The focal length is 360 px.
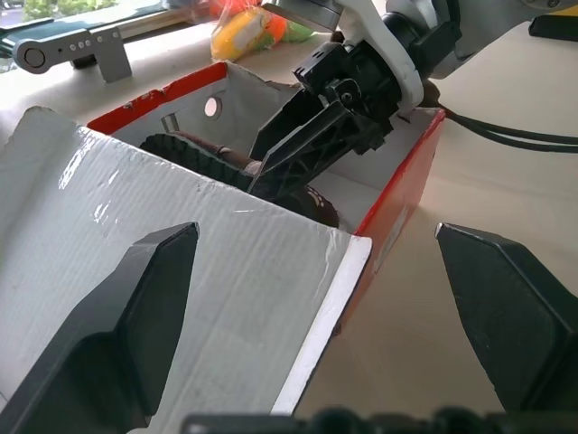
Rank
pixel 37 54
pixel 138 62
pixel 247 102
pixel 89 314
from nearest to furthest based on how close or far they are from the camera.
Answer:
pixel 89 314 < pixel 247 102 < pixel 37 54 < pixel 138 62

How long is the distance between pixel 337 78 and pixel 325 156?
43 mm

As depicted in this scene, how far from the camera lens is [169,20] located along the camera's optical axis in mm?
502

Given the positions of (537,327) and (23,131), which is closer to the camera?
(537,327)

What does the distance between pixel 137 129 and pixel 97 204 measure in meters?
0.08

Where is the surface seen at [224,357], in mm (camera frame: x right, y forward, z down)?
(-22, 122, 48)

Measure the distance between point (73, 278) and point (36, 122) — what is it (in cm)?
9.4

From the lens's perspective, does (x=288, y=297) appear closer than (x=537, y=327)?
No

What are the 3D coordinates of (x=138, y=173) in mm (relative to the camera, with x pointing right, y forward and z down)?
(-69, 163, -21)

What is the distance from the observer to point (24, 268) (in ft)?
0.55

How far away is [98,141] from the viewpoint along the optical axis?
180 mm

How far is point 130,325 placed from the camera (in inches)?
2.42

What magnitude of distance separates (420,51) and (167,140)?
147 millimetres

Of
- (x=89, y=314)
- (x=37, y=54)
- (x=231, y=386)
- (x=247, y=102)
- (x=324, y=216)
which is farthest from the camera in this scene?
(x=37, y=54)

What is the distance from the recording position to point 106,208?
0.16 m

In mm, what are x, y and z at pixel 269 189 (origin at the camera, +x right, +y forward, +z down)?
(-9, 175, -15)

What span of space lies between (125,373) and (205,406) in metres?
0.07

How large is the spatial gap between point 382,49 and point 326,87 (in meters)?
0.03

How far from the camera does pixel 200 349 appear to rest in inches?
4.95

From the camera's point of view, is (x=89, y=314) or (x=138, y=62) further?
(x=138, y=62)

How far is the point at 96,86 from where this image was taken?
45.0 centimetres

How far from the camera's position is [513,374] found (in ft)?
0.23

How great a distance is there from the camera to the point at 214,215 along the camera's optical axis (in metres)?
0.14
